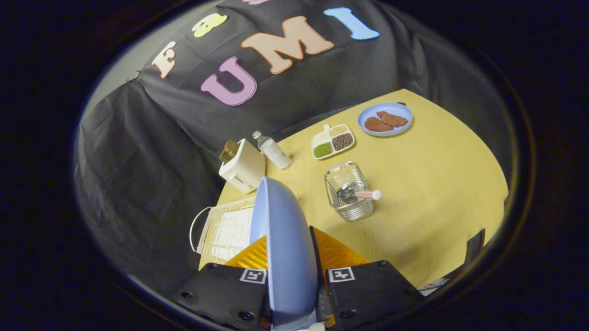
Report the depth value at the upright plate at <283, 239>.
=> 81 millimetres or so.
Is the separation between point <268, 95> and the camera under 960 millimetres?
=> yes
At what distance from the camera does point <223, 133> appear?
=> Estimated at 889 millimetres.
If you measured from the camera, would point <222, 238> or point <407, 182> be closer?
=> Point <407, 182> is closer to the camera.
